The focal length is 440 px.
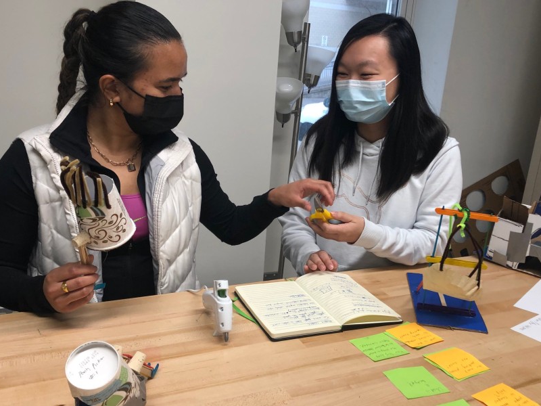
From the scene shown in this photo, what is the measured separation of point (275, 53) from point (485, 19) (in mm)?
1350

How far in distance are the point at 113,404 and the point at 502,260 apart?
1259mm

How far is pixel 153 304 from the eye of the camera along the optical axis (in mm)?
1069

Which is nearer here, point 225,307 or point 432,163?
point 225,307

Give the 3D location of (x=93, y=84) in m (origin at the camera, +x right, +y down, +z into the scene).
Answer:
(-0.46, -0.31, 1.17)

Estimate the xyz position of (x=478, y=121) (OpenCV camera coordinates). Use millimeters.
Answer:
(1268, -497, 2647)

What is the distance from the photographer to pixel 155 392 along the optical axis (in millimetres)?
780

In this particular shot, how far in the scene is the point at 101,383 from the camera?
2.05 feet

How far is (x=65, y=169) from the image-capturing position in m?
0.79

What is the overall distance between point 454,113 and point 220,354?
2243mm

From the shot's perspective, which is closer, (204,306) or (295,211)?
(204,306)

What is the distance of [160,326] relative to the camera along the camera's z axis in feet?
3.21

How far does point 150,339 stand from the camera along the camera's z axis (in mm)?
928

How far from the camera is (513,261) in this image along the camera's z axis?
1401 millimetres

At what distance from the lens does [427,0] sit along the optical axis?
2.61 meters

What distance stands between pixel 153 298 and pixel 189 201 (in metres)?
0.31

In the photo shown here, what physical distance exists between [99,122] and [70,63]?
0.17 m

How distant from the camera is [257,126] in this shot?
205 cm

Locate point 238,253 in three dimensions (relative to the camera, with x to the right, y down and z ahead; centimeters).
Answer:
(-16, 25, 218)

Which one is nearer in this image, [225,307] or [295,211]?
[225,307]

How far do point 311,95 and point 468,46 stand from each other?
0.94 m

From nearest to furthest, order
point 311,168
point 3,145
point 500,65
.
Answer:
point 311,168, point 3,145, point 500,65

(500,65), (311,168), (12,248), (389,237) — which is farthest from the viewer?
(500,65)
